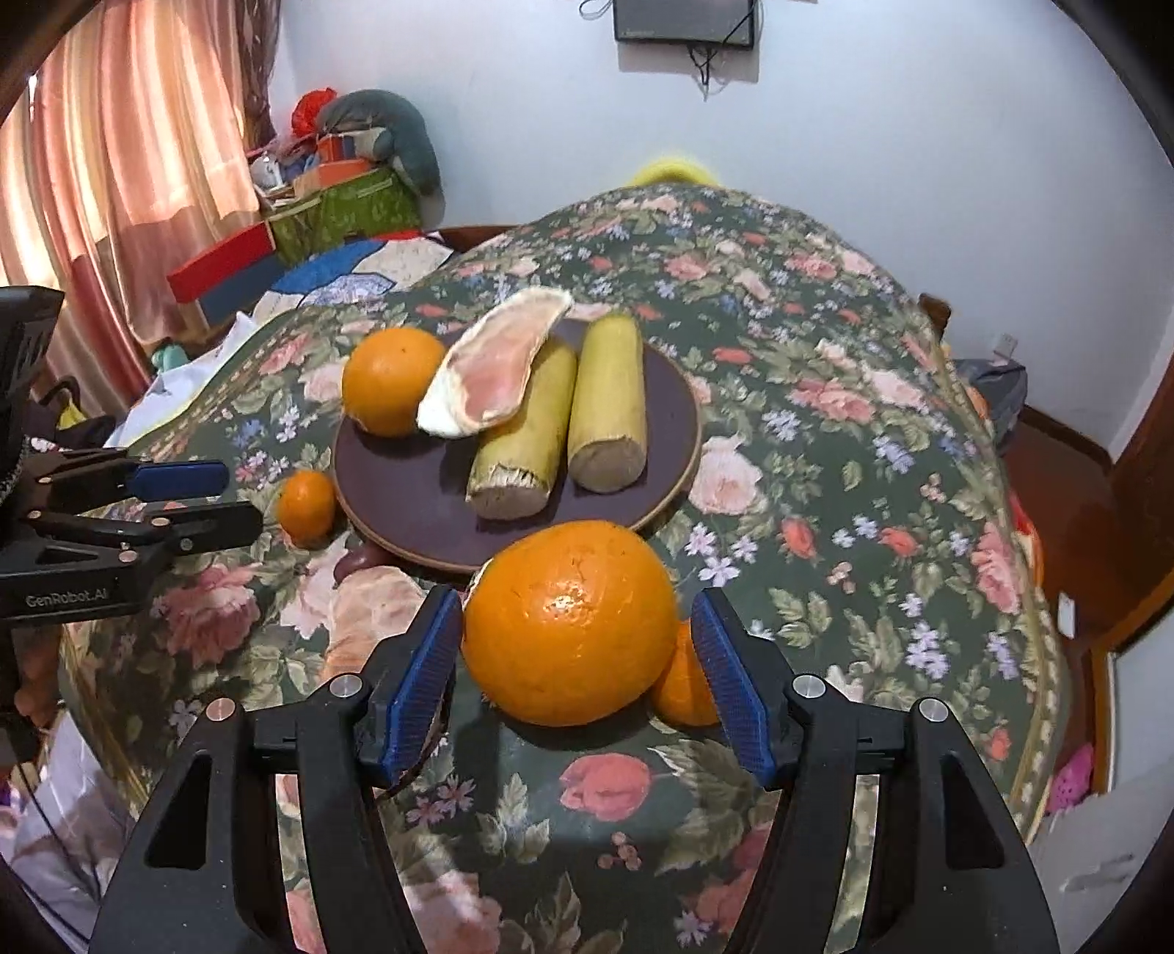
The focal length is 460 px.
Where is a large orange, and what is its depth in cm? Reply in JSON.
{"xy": [571, 621], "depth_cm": 10.7}
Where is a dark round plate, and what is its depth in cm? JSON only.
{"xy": [412, 492], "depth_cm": 21.5}
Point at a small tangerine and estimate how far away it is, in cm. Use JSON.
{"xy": [307, 505], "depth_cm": 18.3}
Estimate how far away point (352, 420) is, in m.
0.23
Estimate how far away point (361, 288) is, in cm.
82.6
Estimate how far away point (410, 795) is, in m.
0.12
